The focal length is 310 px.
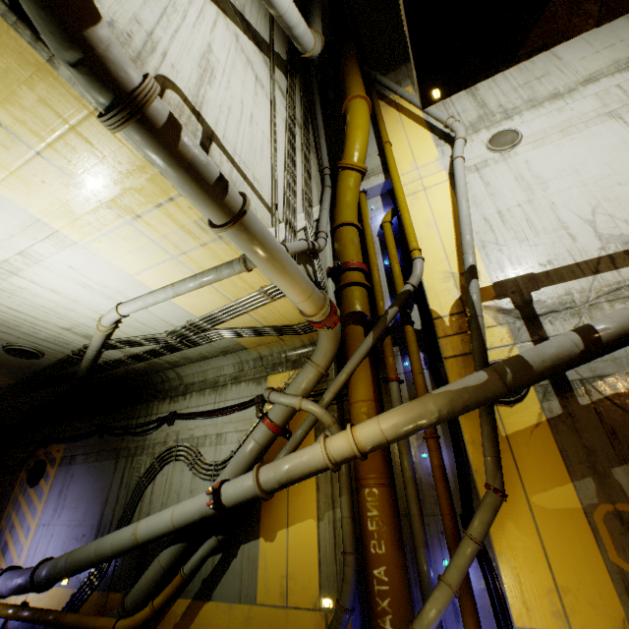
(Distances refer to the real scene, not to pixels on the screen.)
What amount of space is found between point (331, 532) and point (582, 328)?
545cm

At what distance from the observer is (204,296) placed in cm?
630

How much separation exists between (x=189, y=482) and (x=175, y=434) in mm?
1428

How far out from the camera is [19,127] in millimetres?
3471

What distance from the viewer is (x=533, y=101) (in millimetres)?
8547

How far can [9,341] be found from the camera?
7648 millimetres

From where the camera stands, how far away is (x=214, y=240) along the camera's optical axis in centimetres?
501

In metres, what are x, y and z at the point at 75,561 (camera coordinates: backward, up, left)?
(-6.69, -5.26, 5.09)

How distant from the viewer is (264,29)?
9.20 meters

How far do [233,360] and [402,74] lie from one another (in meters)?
12.3

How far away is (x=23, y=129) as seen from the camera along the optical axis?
11.5 ft

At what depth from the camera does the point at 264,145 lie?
269 inches

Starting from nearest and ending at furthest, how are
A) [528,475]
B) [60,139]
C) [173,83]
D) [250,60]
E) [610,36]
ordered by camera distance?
[60,139] < [173,83] < [528,475] < [250,60] < [610,36]

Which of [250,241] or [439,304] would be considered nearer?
[250,241]

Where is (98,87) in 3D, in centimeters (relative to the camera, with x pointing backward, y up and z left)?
(-269, 194, 185)

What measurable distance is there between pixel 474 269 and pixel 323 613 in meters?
6.91

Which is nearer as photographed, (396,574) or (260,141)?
(396,574)

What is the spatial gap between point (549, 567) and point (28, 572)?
1045cm

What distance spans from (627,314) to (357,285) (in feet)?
16.3

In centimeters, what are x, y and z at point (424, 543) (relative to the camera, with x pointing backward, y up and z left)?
(-527, -383, -184)

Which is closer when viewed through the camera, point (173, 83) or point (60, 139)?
point (60, 139)

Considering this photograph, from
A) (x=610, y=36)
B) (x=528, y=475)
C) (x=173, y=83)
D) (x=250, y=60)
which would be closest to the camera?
(x=173, y=83)

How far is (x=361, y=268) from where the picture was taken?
8.28 m
